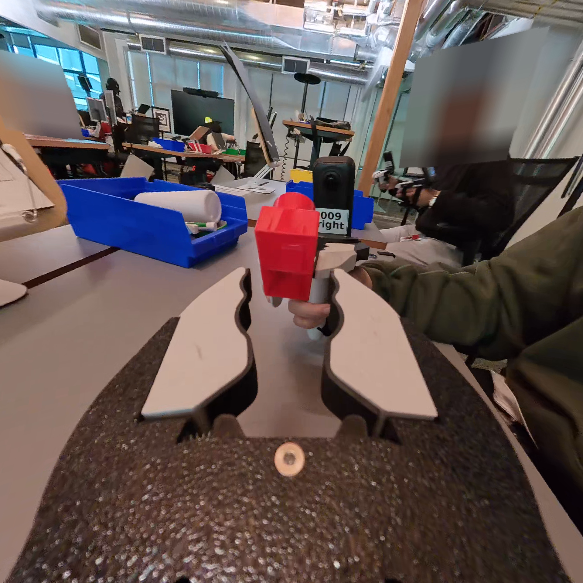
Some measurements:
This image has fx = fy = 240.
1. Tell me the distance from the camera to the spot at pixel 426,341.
~3.2 inches.
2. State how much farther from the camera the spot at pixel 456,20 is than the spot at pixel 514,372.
~101.6 inches.
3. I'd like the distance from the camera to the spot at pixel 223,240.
~19.3 inches.
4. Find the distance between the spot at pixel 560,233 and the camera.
~11.6 inches.
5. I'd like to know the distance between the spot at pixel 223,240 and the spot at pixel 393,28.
~203.9 inches.
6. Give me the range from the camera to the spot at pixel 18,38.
~192.1 inches.
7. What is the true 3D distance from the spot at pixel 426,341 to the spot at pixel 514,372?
~13.2 inches.
